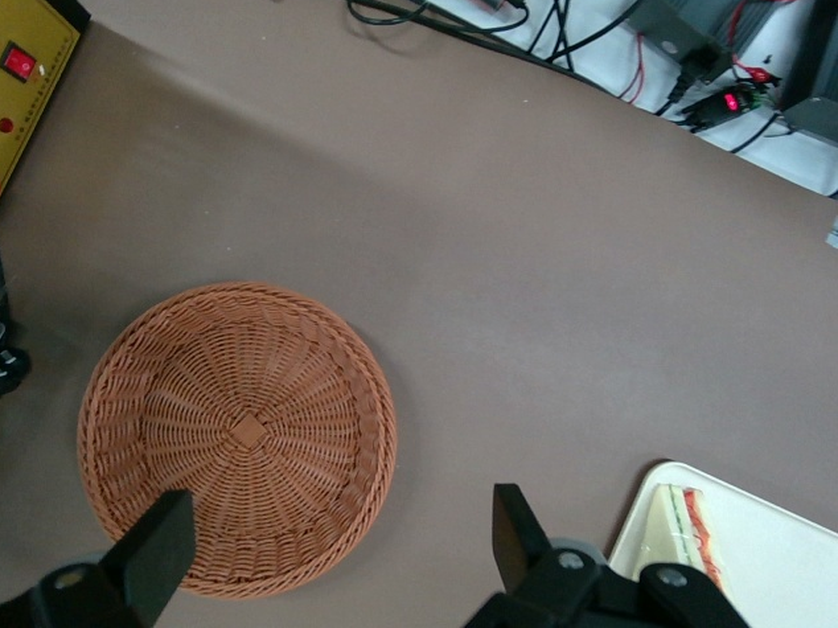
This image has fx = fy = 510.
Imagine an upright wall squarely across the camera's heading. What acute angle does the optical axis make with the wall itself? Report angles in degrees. 4
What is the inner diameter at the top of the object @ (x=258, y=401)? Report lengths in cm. 27.4
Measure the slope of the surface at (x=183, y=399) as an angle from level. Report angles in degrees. 1
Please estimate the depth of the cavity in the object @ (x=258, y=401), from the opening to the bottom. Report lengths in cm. 4.3
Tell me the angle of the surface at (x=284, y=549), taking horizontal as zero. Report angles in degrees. 48
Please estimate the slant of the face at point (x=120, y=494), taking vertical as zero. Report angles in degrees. 33
